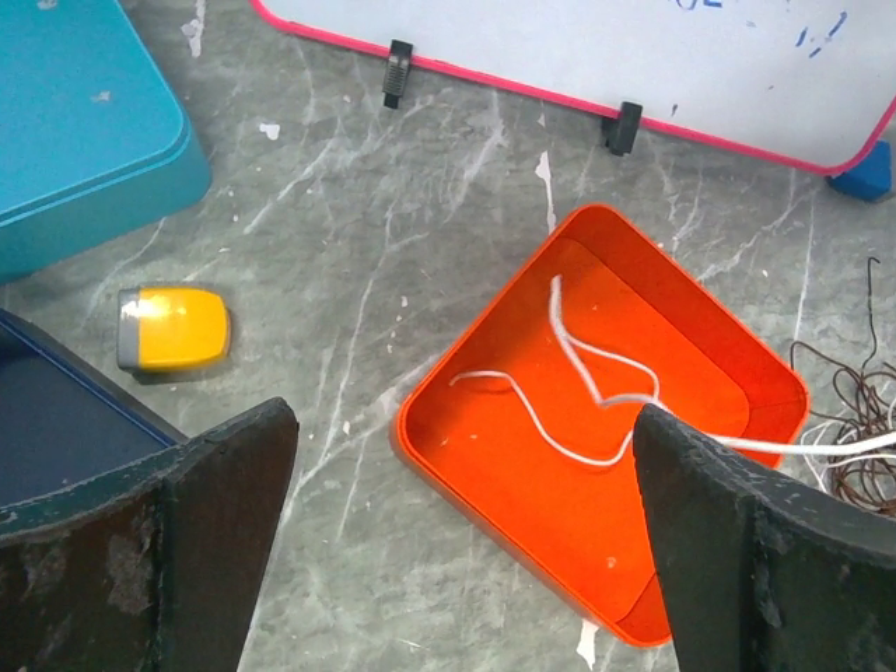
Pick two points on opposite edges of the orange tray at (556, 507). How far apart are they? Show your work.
Actual size ≈ 19.0 cm
Edges: (508, 551), (723, 307)
Size in the image = sqrt((723 - 508)^2 + (551 - 307)^2) = 325 px
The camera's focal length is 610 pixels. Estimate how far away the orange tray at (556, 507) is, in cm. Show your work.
Distance from the camera = focal length * actual size / size in the image = 610 * 19.0 / 325 = 35.7 cm
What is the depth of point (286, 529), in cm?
32.7
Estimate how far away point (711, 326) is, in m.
0.38
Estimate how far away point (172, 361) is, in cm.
31.2
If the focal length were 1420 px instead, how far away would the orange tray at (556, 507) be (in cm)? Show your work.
Distance from the camera = focal length * actual size / size in the image = 1420 * 19.0 / 325 = 83.0 cm
